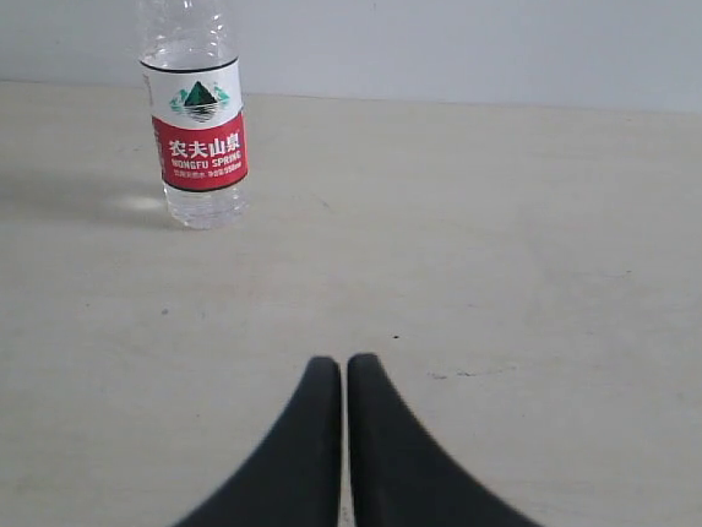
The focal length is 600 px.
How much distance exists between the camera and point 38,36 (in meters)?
0.646

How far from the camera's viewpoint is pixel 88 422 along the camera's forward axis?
1.042ft

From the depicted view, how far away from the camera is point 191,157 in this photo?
16.74 inches

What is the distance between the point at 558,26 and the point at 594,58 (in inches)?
2.15

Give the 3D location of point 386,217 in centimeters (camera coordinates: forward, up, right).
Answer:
(47.6, 3.6, 2.8)

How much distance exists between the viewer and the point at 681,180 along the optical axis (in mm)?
539

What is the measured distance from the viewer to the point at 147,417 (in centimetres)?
32.1

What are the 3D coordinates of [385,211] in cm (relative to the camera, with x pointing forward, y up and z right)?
(48.3, 4.2, 2.8)

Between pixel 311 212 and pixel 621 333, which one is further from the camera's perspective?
pixel 311 212

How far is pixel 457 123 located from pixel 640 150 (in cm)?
17.6

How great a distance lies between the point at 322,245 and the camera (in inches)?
17.48

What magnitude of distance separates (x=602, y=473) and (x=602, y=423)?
0.031 m

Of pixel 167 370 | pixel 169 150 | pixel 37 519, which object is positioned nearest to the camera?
pixel 37 519

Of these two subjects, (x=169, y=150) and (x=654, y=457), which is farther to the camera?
(x=169, y=150)

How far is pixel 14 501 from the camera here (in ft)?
0.928

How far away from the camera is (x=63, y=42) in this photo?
2.130 ft

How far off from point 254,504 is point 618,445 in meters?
0.297

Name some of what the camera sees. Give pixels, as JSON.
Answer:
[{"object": "water bottle", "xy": [196, 115]}]
